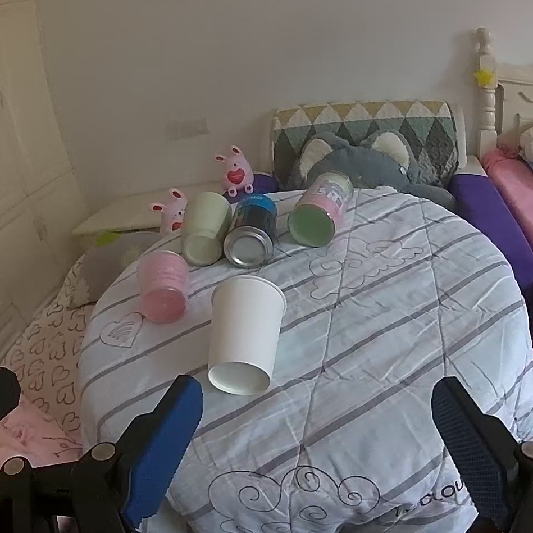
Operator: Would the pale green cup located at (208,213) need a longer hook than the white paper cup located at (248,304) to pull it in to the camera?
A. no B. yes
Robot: B
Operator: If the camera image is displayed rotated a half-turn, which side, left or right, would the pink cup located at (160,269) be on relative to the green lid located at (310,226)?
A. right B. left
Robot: A
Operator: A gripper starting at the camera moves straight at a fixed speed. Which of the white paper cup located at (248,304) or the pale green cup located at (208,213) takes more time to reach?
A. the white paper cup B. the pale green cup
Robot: B
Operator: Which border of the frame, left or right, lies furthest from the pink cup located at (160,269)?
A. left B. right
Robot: B
